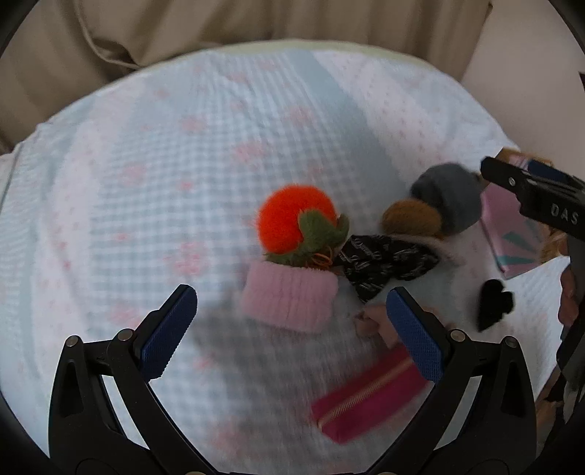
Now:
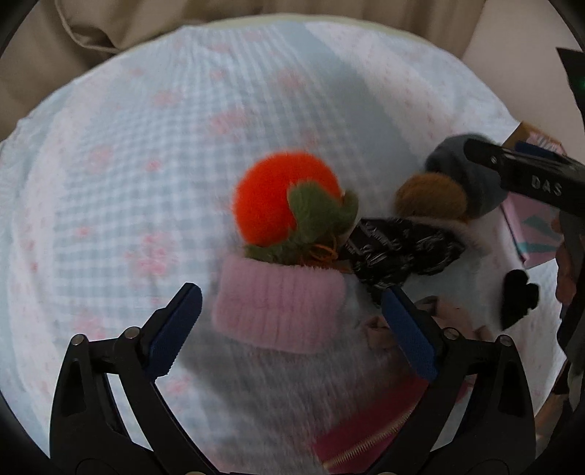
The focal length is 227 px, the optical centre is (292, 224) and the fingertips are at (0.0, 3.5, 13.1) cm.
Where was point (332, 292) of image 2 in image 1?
[328, 288]
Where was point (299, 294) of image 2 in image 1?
[304, 288]
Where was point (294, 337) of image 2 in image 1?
[300, 318]
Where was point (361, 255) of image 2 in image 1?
[350, 263]
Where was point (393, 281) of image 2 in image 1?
[374, 282]
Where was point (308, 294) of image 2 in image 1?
[310, 288]
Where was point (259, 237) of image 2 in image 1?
[277, 247]
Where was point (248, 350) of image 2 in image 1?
[263, 332]
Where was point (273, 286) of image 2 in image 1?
[285, 282]
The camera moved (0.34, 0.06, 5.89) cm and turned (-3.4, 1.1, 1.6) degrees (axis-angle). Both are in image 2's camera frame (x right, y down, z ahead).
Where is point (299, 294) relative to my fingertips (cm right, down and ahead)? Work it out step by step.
Same point in image 1: (304, 288)
Lens distortion: small
With the camera's turn undone = (304, 288) rotated by (3.4, -1.1, -1.6) degrees = (301, 273)
Disparity in y = 273 − 294 = -21 px
Pixels from centre = 273 − 224 = 49 px
Depth = (focal length × move down − pixels from centre × move ahead) / disparity = (227 × 0.06 − 49 × 5.89) / (-21) = (13.62 − 288.61) / (-21) = -274.99 / (-21) = 13.1 cm
Right of the camera ≈ 0.5 cm
Down from the camera ≈ 4.2 cm
Offset = (right, down, depth) − fingertips = (0.5, 4.2, 13.1) − (0.0, 3.5, 13.1) = (0.5, 0.7, 0.0) cm
If I closed now, would that point be between the fingertips? yes
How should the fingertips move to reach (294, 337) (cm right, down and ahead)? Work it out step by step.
Same point in image 1: (300, 318)
Lens distortion: small
With the camera's turn undone = (300, 318) rotated by (3.4, -1.1, -1.6) degrees = (298, 302)
Disparity in y = 302 − 337 = -35 px
Pixels from centre = 302 − 224 = 78 px
Depth = (focal length × move down − pixels from centre × move ahead) / disparity = (227 × 0.06 − 78 × 5.89) / (-35) = (13.62 − 459.42) / (-35) = -445.8 / (-35) = 12.7 cm
Right of the camera ≈ 0.2 cm
Down from the camera ≈ 7.0 cm
Offset = (right, down, depth) − fingertips = (0.2, 7.0, 12.7) − (0.0, 3.5, 13.1) = (0.2, 3.5, -0.4) cm
If I closed now, would that point be between the fingertips? no
